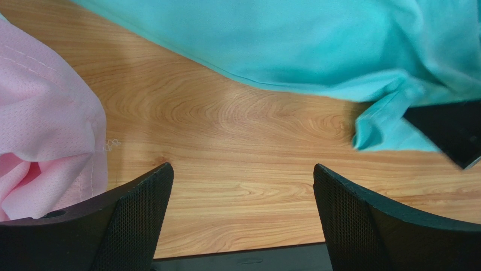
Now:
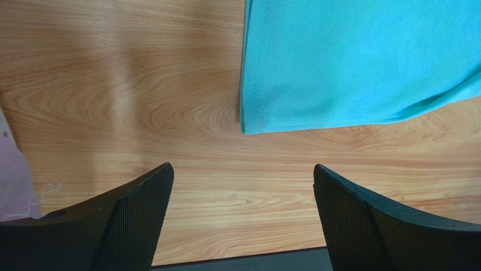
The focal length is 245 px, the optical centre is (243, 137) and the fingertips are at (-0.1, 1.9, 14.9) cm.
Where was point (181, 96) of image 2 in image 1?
[196, 96]
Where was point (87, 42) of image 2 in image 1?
[130, 53]
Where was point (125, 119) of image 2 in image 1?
[152, 114]
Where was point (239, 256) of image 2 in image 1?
[243, 250]
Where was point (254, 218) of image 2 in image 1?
[256, 209]
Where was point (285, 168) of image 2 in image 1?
[280, 160]
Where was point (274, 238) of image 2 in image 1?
[274, 232]
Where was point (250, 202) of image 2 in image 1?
[252, 193]
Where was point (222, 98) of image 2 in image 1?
[229, 97]
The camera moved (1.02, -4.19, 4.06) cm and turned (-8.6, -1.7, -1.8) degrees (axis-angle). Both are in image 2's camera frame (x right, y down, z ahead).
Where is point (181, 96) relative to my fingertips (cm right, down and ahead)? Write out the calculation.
In image 1: (196, 96)
Lens distortion: small
Without the rotation = (196, 96) rotated by (8.6, 1.7, 1.8) degrees = (204, 56)
Disparity in y = 56 − 96 = -40 px
Pixels from centre = 56 − 137 = -81 px
Depth = (focal length × move down − pixels from centre × move ahead) ÷ disparity = (245 × (-4.19) − (-81) × 4.06) ÷ (-40) = (-1026.55 − (-328.86)) ÷ (-40) = -697.69 ÷ (-40) = 17.4 cm
Right of the camera = (x − centre x) × depth ÷ focal length = (181 − 243) × 17.4 ÷ 245 = -4.4 cm
Down from the camera = (y − centre y) × depth ÷ focal length = (96 − 137) × 17.4 ÷ 245 = -2.9 cm
Offset = (right, down, depth) − fingertips = (-4.4, -2.9, 17.4) − (-0.1, 1.9, 14.9) = (-4.3, -4.8, 2.5) cm
Would closing now pinch that exact spot? no
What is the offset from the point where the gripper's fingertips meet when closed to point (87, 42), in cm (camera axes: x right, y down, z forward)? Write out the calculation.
In image 1: (130, 53)
Lens distortion: small
Without the rotation = (130, 53) rotated by (8.6, 1.7, 1.8) degrees = (135, 7)
Disparity in x = 135 − 87 = 48 px
Pixels from centre = 135 − 243 = -108 px
Depth = (focal length × move right − pixels from centre × move ahead) ÷ disparity = (245 × 1.02 − (-108) × 4.06) ÷ 48 = (249.9 − (-438.48)) ÷ 48 = 688.38 ÷ 48 = 14.3 cm
Right of the camera ≈ -9.3 cm
Down from the camera ≈ -5.7 cm
Offset = (right, down, depth) − fingertips = (-9.3, -5.7, 14.3) − (-0.1, 1.9, 14.9) = (-9.2, -7.6, -0.6) cm
Would closing now pinch that exact spot? no
